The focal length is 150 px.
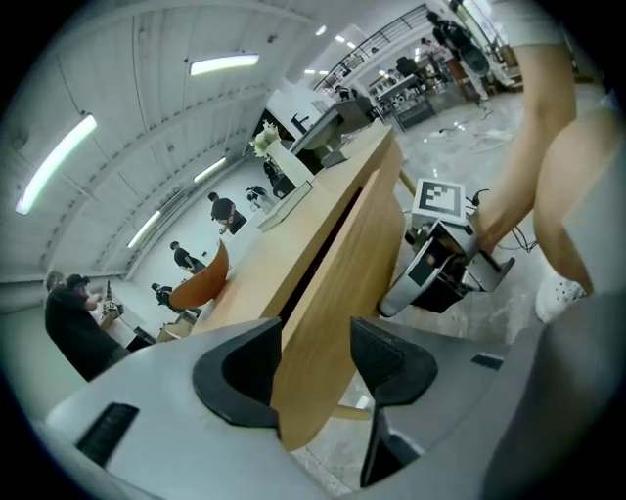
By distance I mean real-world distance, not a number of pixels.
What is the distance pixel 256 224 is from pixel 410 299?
1770 millimetres

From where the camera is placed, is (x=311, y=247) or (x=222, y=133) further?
(x=222, y=133)

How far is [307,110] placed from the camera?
101.50 inches

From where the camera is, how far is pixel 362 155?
11.47 inches

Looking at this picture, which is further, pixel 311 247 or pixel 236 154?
pixel 236 154

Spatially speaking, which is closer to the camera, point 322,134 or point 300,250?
point 300,250

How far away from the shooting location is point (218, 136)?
2893 mm

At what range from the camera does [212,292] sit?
32.4 cm

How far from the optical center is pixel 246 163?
15.035ft

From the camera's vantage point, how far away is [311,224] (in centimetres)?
19.0

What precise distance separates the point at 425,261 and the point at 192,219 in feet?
18.026

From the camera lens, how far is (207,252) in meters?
4.063

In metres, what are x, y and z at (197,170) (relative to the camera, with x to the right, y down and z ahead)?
(-3.236, -2.096, 3.071)

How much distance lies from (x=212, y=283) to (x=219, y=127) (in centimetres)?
438.8

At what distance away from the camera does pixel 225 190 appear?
4.202m

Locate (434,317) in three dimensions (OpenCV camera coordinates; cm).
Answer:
(34.4, 20.6, 33.9)

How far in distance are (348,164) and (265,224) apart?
0.304 meters
